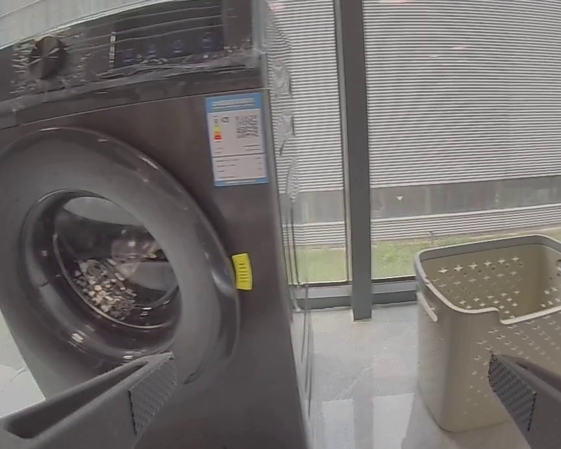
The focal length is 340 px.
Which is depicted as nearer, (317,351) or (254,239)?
(254,239)

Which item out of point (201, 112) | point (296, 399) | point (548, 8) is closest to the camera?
point (201, 112)

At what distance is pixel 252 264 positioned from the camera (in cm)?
45.1

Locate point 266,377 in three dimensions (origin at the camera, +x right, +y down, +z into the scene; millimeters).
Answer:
(-26, 244, 524)

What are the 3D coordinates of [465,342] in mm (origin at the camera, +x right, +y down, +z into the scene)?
(314, 212, 521)

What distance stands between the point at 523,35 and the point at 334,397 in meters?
1.169

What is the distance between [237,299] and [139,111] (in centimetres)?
28.0

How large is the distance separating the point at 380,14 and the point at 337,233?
68.4 cm

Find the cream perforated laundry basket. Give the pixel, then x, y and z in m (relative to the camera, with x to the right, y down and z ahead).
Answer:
(499, 326), at (0.366, 0.183, 0.495)

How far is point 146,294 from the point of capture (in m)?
0.562

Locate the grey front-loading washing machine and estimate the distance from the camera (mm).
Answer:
[256,273], 455 mm

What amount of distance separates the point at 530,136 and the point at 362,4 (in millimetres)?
681

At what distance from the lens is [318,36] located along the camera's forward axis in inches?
35.18

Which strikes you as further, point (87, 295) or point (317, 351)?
point (317, 351)

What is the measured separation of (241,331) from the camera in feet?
1.627

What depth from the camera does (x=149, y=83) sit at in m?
0.375

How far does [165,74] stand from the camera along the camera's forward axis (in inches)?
14.45

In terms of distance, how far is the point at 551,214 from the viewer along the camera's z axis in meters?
0.966

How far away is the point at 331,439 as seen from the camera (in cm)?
67.3
